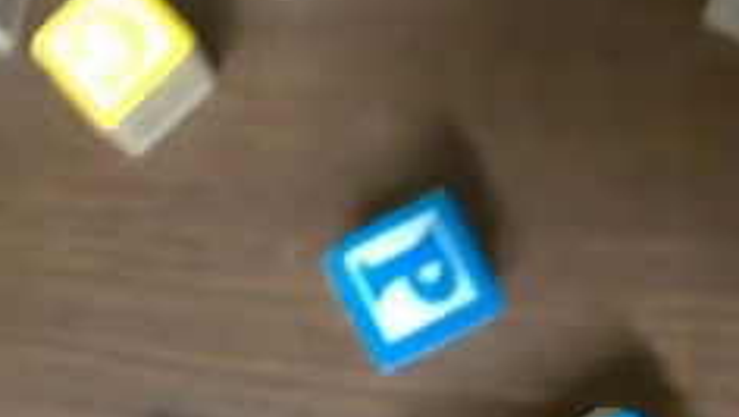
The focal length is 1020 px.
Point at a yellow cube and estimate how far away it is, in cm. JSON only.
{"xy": [114, 51], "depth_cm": 23.7}
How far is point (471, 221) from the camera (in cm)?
25.1
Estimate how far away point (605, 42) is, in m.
0.25
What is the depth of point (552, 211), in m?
0.25
